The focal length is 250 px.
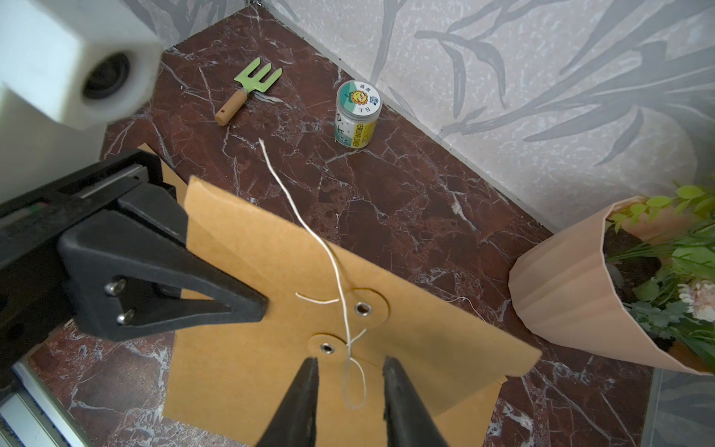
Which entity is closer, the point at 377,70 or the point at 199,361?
the point at 199,361

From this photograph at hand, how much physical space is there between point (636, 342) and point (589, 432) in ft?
0.77

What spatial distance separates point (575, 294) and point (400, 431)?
0.38m

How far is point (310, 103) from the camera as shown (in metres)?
0.54

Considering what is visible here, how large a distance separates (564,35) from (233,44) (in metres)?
0.62

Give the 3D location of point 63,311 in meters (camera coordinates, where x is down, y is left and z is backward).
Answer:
(0.037, 0.128, -0.113)

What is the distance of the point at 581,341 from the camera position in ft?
1.14

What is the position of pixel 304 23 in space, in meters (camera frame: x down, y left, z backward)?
(-0.467, 0.112, -0.626)

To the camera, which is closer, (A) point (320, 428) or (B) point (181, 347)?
(B) point (181, 347)

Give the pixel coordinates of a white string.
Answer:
[301, 221]

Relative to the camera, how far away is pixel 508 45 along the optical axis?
40.5 cm

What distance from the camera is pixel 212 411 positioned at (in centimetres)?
20.4

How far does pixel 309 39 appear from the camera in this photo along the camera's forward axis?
2.023 ft

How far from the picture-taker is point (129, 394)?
13.04 inches

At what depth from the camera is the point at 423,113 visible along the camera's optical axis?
22.82 inches

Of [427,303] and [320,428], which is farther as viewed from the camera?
[320,428]

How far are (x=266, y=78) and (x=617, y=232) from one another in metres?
0.67

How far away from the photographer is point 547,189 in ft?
1.69
